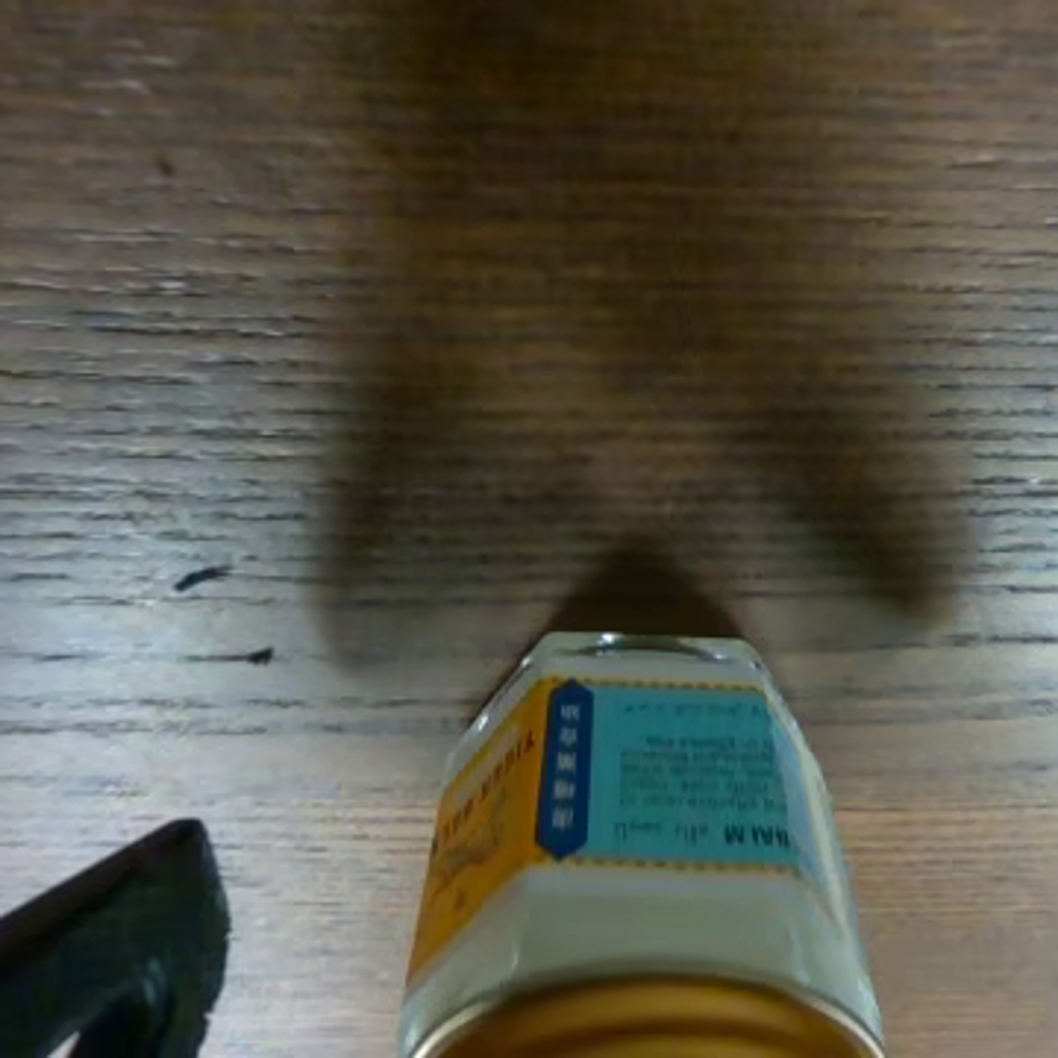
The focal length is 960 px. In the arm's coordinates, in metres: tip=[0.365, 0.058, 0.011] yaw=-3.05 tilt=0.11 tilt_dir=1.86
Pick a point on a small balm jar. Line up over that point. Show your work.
Small balm jar: at (627, 853)
Spot straight below the gripper: (662, 713)
Error right in the image ≈ -0.003 m
Error up in the image ≈ 0.015 m (measured parallel to the ground, though from here the point appears below the landing spot)
Image right, in the arm's axes = (cos(yaw), sin(yaw)) = (cos(-3.05), sin(-3.05)) = (-0.996, -0.091)
Image up, in the arm's axes = (-sin(yaw), cos(yaw)) = (0.091, -0.996)
Move = error right × image right + error up × image up = -0.003 × (-0.996, -0.091) + 0.015 × (0.091, -0.996) = (0.004, -0.015) m
New position = tip + move = (0.365, 0.058) + (0.004, -0.015) = (0.369, 0.043) m
Distance to move = √(0.004² + (-0.015)²) = 0.016 m
Lined up to begin with (within 0.02 m)? 0.016 < 0.02, so yes
